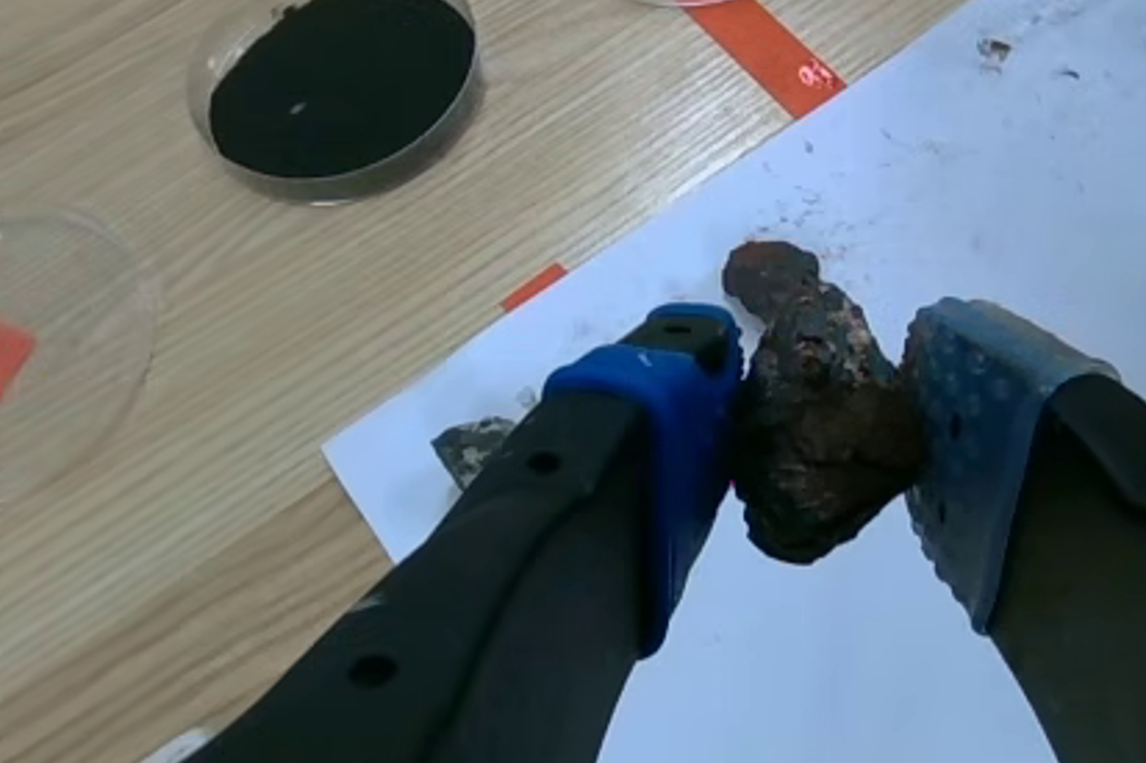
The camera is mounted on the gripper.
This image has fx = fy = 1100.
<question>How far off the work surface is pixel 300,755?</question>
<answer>Pixel 300,755 is 19.1 cm above the work surface.</answer>
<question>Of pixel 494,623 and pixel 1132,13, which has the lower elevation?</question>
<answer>Of pixel 494,623 and pixel 1132,13, pixel 1132,13 is lower.</answer>
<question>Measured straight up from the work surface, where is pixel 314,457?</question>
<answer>Relative to the work surface, the height of pixel 314,457 is 0.0 cm.</answer>
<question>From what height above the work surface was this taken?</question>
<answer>The camera is 26.3 cm above the work surface.</answer>
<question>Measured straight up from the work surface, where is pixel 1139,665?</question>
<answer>Pixel 1139,665 is 16.0 cm above the work surface.</answer>
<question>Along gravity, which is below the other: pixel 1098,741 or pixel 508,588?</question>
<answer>The one that's lower is pixel 1098,741.</answer>
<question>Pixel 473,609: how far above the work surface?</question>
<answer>Pixel 473,609 is 18.0 cm above the work surface.</answer>
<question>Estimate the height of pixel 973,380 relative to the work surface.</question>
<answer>Measured up from the work surface, pixel 973,380 is at 14.4 cm.</answer>
